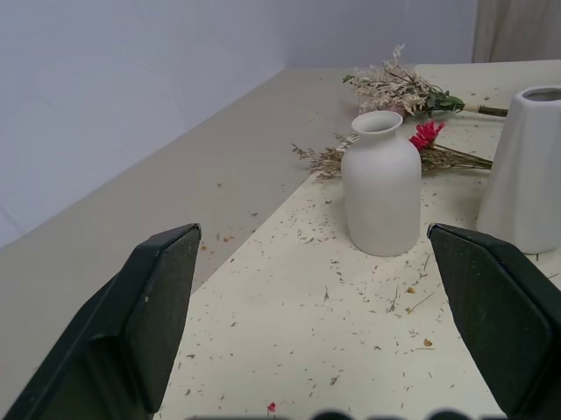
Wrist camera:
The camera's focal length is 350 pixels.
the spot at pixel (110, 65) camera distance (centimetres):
61.8
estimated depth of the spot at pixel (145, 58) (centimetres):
66.7
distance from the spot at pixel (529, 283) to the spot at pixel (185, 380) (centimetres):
28.8
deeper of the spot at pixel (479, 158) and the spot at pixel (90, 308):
spot at pixel (479, 158)
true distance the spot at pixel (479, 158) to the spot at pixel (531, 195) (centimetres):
14.1
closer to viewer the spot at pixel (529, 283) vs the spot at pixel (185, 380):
spot at pixel (529, 283)
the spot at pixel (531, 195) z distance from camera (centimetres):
28.1
